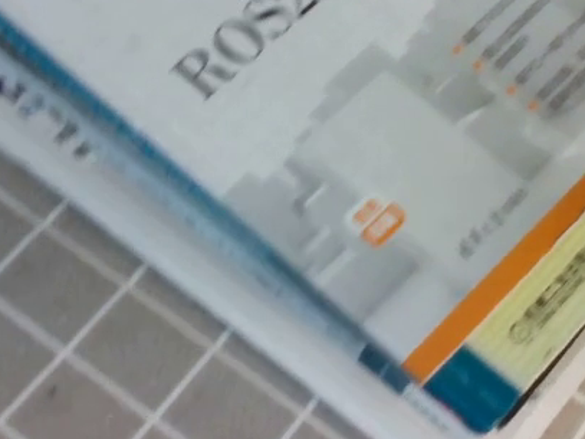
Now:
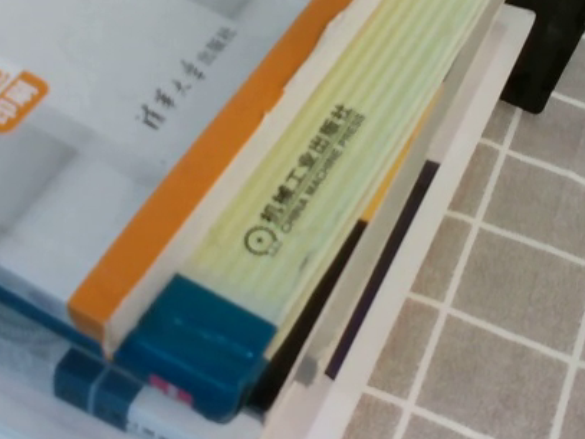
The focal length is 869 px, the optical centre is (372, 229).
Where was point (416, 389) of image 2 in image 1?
out of view
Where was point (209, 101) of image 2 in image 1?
[503, 242]
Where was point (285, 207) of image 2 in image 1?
[541, 310]
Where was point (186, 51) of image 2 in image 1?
[493, 203]
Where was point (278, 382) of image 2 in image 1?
[515, 411]
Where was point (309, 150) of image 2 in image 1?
[564, 272]
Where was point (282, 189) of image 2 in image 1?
[540, 297]
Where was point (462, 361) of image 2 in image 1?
out of view
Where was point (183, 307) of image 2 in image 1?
[466, 368]
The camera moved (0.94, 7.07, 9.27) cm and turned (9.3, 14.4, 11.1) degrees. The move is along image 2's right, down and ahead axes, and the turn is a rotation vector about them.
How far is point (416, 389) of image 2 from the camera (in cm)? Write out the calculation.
In image 1: out of view, so can't triangulate
Depth ≈ 28.6 cm
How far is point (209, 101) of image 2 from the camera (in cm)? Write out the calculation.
In image 1: (503, 242)
Lens distortion: small
Without the rotation = (503, 242) rotated by (-9.3, -14.4, -11.1) degrees = (298, 379)
Shift in y = 379 - 101 = 278 px
Pixels from centre = 379 - 229 = 150 px
Depth = (focal length · move down - pixels from centre · move ahead) / shift = (869 · 7.07 - 150 · 9.27) / 278 = (6143.83 - 1390.5) / 278 = 4753.33 / 278 = 17.1 cm
